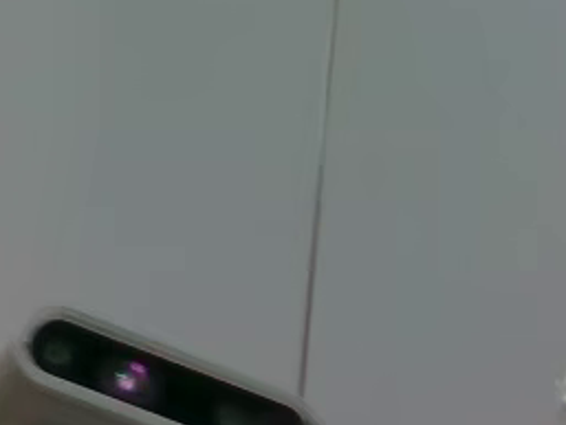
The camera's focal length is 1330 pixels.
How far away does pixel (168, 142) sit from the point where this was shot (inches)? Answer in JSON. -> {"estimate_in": 28.3}
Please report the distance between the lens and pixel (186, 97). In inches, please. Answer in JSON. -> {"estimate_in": 28.3}
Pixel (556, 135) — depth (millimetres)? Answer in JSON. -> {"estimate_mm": 724}
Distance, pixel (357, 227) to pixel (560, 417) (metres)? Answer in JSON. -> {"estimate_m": 0.145}
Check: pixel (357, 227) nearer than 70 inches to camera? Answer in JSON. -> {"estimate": true}
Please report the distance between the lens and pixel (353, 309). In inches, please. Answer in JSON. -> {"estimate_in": 28.5}
